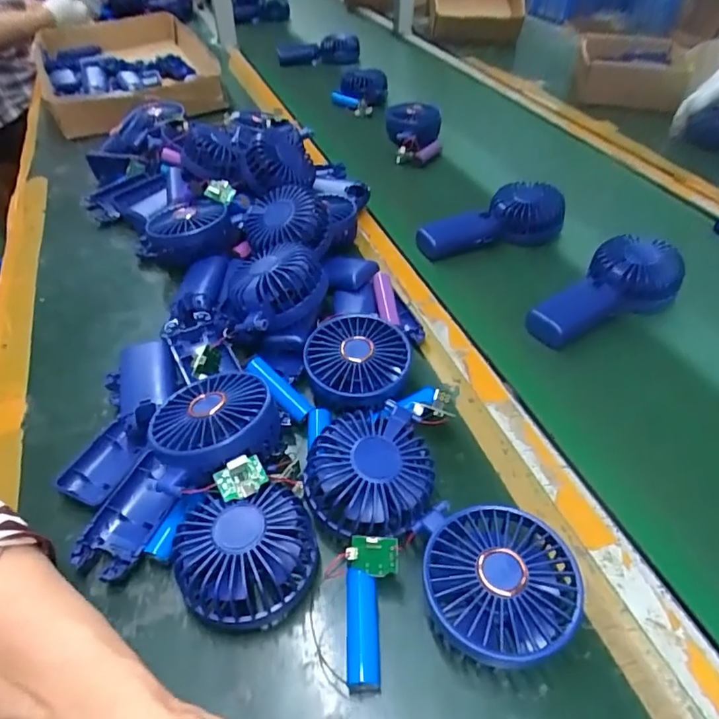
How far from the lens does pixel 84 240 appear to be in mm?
687

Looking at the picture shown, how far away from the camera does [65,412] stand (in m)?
0.440

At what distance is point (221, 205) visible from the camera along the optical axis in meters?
0.597

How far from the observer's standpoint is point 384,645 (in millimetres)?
316

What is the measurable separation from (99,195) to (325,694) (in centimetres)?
66.4

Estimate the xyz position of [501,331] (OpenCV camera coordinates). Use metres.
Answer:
(0.183, -0.036, 0.682)

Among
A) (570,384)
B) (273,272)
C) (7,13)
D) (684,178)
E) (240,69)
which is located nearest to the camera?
(273,272)

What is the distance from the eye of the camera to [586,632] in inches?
12.27

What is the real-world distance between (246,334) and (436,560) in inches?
10.27

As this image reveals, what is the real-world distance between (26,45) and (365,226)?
131.9 cm

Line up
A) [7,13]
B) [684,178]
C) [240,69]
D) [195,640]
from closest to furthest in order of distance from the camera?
[195,640] → [684,178] → [240,69] → [7,13]

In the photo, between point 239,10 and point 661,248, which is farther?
point 239,10

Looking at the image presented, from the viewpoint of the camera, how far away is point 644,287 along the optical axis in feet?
1.728

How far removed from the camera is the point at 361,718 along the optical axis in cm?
28.8

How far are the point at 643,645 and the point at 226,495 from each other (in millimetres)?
262

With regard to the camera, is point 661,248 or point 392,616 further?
point 661,248

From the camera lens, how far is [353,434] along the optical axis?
1.165ft

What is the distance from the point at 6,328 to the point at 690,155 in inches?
41.49

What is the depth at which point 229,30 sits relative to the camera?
157.7 cm

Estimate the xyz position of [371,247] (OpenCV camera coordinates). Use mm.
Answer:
(14, -133, 624)

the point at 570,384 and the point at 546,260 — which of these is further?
the point at 546,260

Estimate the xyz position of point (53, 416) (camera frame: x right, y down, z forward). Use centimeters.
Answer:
(-25.6, 4.8, 44.1)

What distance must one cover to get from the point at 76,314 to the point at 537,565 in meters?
0.503
